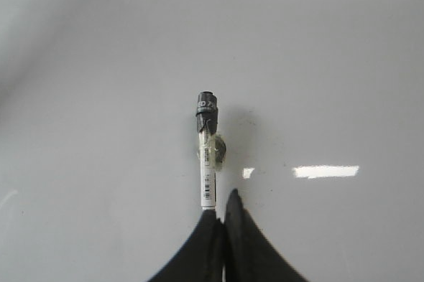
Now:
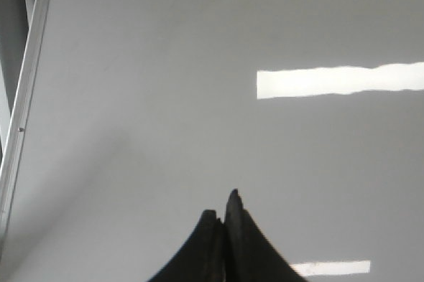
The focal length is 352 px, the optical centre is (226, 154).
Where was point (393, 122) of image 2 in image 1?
out of view
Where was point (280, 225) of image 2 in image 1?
[279, 80]
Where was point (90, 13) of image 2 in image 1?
out of view
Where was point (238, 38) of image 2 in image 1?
out of view
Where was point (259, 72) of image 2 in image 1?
out of view
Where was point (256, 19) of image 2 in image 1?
out of view
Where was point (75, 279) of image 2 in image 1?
[53, 133]
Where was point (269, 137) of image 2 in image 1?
out of view
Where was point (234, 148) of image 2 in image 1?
out of view
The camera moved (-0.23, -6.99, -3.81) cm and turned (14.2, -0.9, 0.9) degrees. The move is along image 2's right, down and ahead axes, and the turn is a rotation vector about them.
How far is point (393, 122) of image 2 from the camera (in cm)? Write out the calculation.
Match in image 1: out of view, so can't triangulate
Depth by eye: about 46.6 cm
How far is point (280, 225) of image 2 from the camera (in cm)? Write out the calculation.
Match in image 1: (279, 80)
Lens distortion: small
With the camera's turn undone = (279, 80) rotated by (-14.2, 0.9, -0.9) degrees = (283, 167)
Shift in y = 167 - 225 = -58 px
Pixels from centre = 167 - 154 = 13 px
Depth = (focal length * move down - pixels from centre * move ahead) / shift = (352 * (-6.99) - 13 * (-3.81)) / (-58) = (-2460.48 - (-49.53)) / (-58) = -2410.95 / (-58) = 41.6 cm
